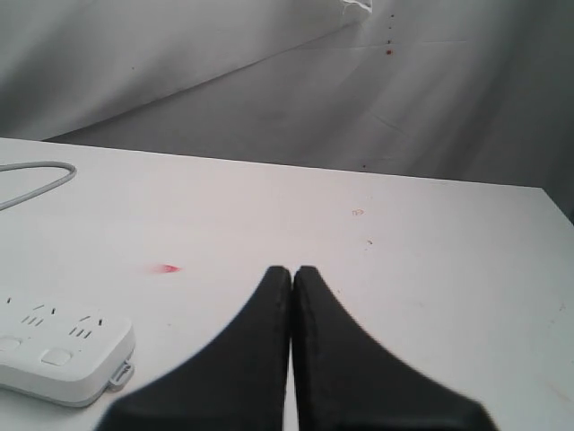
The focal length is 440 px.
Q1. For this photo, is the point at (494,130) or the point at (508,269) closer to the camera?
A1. The point at (508,269).

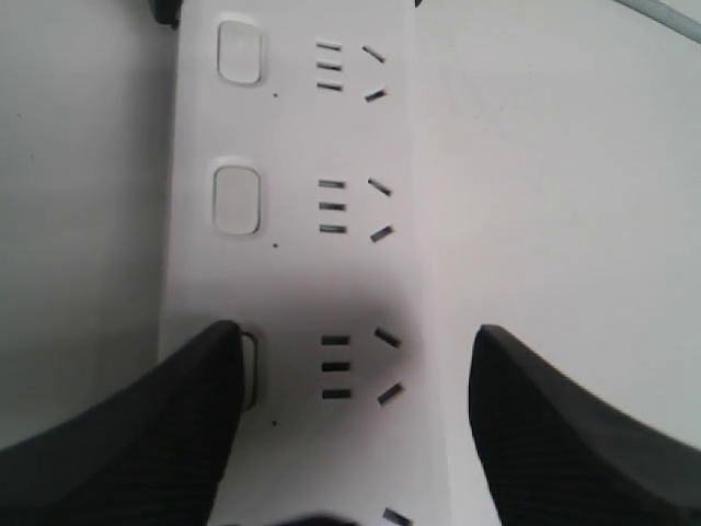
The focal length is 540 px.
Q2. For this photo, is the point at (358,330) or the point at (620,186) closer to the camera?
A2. The point at (358,330).

